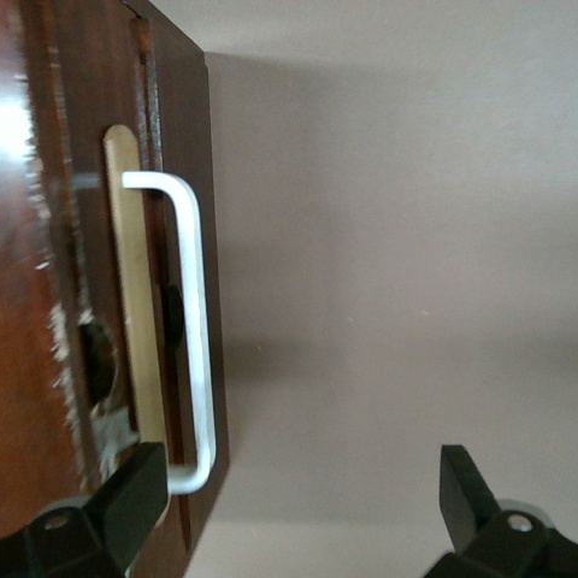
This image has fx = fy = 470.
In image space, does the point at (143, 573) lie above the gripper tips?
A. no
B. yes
A
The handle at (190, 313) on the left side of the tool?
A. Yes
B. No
A
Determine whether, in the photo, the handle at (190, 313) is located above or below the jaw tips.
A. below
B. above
B
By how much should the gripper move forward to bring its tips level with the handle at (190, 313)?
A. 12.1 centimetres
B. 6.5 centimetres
B
